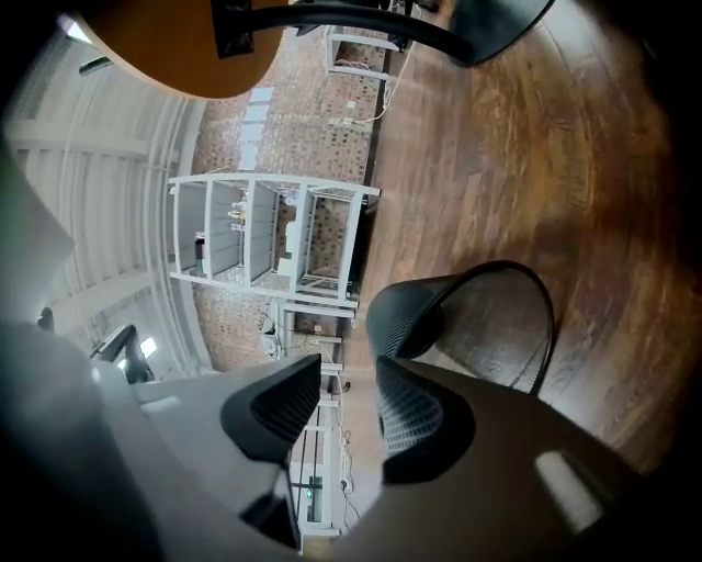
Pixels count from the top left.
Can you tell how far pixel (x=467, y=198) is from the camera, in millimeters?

314 mm

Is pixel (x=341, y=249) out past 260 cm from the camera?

no

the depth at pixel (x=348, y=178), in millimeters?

1587 mm

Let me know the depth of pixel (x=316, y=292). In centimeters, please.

186.0 cm

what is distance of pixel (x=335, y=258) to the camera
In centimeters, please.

185.0 cm

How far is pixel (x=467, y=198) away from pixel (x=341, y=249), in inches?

61.3 in

